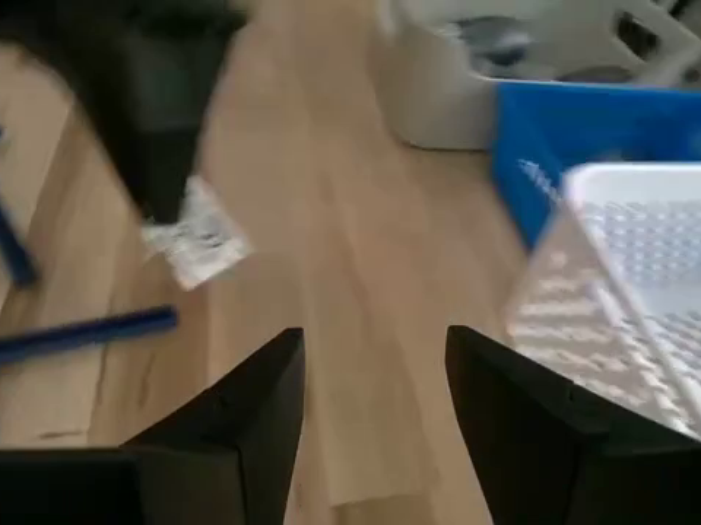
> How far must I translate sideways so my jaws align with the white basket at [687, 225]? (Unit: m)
Right: 0.153 m.
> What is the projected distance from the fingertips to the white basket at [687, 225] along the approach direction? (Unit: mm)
Approx. 116 mm.
